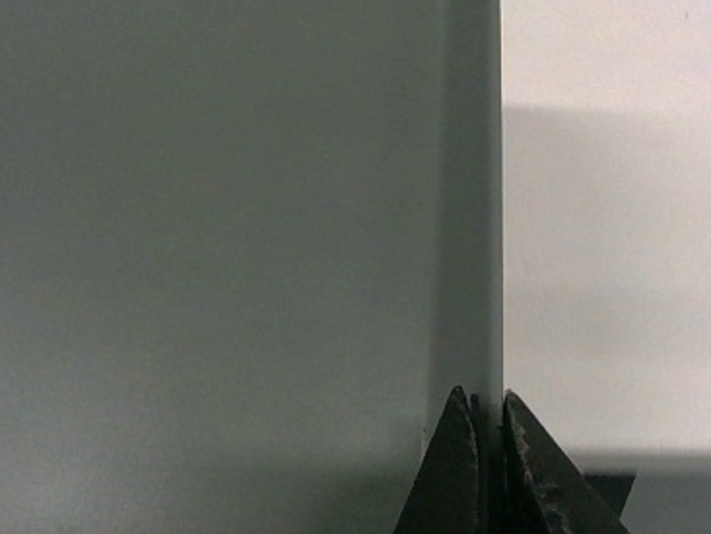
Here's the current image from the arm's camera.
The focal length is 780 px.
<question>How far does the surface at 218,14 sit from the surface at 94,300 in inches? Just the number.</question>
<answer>2.4</answer>
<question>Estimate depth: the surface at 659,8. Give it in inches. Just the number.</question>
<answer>10.4</answer>
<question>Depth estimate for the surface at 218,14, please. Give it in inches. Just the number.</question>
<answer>5.7</answer>
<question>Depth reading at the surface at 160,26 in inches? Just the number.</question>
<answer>5.7</answer>
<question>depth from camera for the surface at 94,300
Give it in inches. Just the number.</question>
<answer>4.7</answer>
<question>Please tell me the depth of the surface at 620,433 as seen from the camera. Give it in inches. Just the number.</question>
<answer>7.9</answer>
